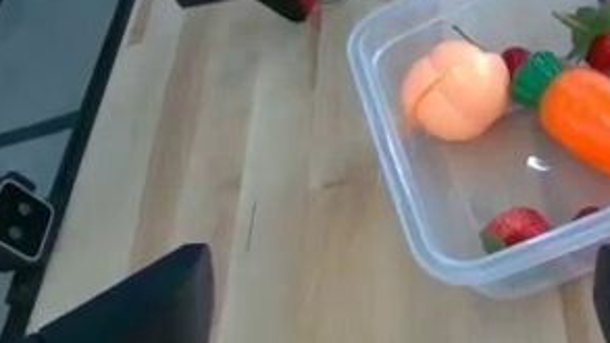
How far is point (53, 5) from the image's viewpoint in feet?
8.897

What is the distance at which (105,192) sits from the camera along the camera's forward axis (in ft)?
1.572

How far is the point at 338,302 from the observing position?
0.344m

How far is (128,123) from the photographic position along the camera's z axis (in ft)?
1.682

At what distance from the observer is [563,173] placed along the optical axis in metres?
0.325

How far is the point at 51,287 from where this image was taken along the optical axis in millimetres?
446

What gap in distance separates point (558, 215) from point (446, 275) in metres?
0.097

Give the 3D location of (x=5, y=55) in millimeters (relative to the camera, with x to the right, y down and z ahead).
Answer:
(-1126, -442, 2646)

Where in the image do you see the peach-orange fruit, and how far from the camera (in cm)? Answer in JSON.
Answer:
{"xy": [456, 92], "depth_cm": 33.0}

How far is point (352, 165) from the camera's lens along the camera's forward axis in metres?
0.392

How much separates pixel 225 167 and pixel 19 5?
9.002 feet

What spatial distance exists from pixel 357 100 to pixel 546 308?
0.180 metres

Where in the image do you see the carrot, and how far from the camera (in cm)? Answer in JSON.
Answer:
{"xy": [608, 125], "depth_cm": 28.9}

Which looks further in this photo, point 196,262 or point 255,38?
point 255,38

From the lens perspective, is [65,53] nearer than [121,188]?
No

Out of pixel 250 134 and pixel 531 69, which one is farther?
pixel 250 134

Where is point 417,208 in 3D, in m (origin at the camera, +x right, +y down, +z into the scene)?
(0.046, 0.015, 0.271)

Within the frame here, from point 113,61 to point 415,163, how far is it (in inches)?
12.58

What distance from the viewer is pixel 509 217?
0.962 ft
